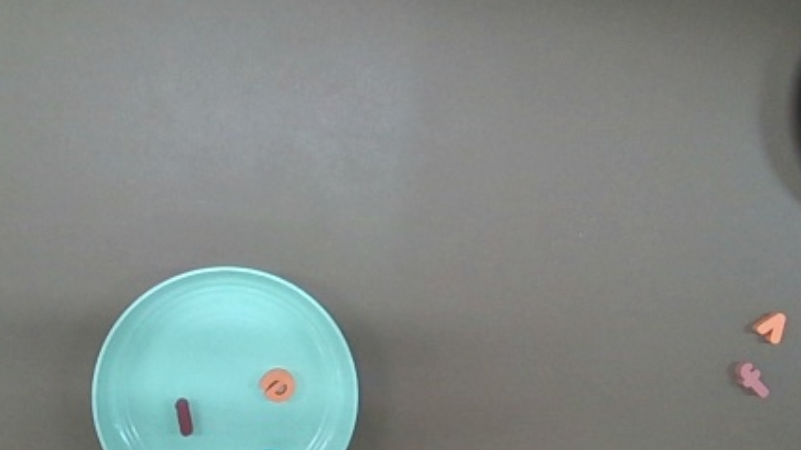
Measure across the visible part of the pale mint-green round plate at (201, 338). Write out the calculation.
Real size ≈ 19.8 cm
Opposite edges: (92, 397), (357, 397)
Size in the image = 357 - 92 = 265 px
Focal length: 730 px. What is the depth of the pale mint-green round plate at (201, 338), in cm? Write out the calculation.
Distance = focal length · real size / size in the image = 730 · 19.8 / 265 = 54.5 cm
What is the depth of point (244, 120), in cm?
55.6
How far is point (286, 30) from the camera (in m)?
0.553
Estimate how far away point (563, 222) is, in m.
0.578
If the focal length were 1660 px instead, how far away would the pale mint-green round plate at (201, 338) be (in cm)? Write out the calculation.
Distance = focal length · real size / size in the image = 1660 · 19.8 / 265 = 124.0 cm
